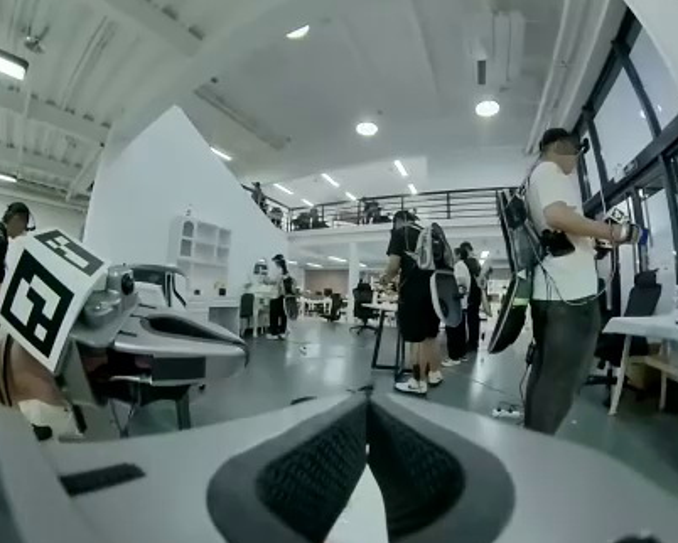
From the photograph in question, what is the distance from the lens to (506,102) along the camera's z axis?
460.0 centimetres

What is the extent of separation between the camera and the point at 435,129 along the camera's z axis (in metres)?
6.25

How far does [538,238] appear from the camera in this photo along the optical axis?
38.97 inches

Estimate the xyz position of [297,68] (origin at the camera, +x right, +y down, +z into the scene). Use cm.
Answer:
(-104.1, -459.9, 489.8)

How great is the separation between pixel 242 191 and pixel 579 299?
5424mm

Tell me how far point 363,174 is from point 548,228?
7.75 m

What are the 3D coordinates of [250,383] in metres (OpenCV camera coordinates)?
(-0.903, 1.119, 2.409)

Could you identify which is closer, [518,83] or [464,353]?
[464,353]

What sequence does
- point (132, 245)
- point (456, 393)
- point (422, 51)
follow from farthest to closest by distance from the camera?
point (422, 51), point (132, 245), point (456, 393)

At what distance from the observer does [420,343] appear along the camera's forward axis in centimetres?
232.0

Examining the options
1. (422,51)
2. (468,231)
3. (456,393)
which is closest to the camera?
(456,393)

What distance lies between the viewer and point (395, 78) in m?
4.90

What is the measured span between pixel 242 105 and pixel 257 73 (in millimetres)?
1362

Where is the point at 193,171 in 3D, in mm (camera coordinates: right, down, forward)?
(-2470, -1660, 3876)

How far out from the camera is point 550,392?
0.91 m

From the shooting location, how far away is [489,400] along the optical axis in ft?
6.17

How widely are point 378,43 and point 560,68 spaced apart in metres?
3.52

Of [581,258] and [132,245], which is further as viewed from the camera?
[132,245]

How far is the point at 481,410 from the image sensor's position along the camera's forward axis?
1707mm

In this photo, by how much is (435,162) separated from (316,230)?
4110mm

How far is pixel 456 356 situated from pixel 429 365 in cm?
99.6

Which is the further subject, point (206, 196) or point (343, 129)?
point (343, 129)

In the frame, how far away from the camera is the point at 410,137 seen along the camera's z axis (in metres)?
6.77
